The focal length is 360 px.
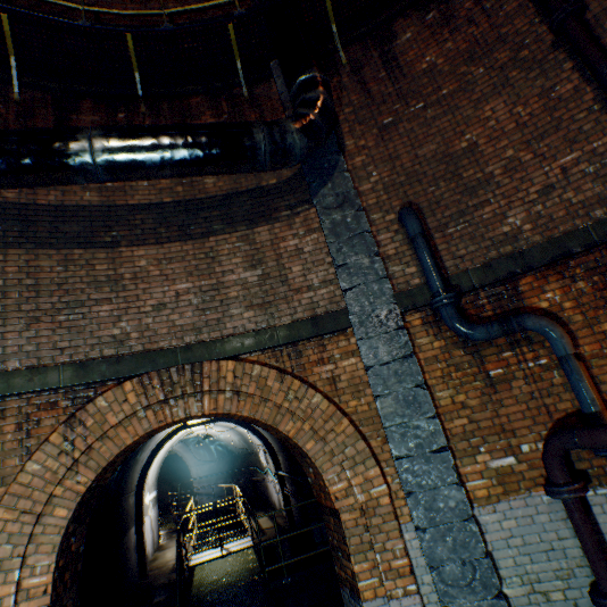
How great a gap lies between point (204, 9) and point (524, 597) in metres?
10.6

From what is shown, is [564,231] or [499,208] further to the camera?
[499,208]

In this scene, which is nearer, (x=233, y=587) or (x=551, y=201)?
(x=551, y=201)

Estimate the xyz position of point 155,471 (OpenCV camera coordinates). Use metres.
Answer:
(-5.72, 6.44, 13.74)

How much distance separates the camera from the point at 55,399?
14.1 feet

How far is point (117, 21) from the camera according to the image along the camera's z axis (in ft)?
22.4

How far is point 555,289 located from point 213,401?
15.1 feet

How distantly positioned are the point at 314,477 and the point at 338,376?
1469 millimetres

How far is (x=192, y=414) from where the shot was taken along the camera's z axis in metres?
4.76

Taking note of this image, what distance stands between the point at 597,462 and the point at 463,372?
1.62 metres

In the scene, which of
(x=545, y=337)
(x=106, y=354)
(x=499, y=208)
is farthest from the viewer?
(x=499, y=208)

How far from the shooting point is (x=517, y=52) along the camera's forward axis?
5341 millimetres

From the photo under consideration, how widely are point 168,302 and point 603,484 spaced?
18.8ft

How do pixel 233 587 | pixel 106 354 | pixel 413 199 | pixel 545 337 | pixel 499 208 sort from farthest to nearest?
pixel 233 587, pixel 413 199, pixel 499 208, pixel 106 354, pixel 545 337

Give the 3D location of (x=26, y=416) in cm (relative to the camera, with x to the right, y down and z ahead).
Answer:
(-323, 132, 411)

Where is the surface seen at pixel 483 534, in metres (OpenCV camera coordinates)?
(2.10, 2.70, 4.31)

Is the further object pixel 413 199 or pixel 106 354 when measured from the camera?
pixel 413 199

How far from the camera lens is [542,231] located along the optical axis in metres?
4.83

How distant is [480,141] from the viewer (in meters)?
5.40

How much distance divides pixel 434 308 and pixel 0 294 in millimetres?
5513

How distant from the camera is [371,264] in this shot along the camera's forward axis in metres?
5.28

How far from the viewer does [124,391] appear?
448cm

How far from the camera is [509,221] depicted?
504 cm
